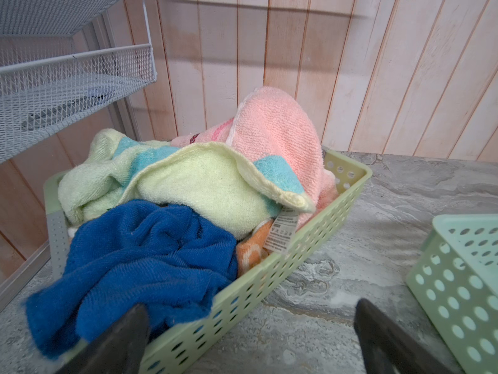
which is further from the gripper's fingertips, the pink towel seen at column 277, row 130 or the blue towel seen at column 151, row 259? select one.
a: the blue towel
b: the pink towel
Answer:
b
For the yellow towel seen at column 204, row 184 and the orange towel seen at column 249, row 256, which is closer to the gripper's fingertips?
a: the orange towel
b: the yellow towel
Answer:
a
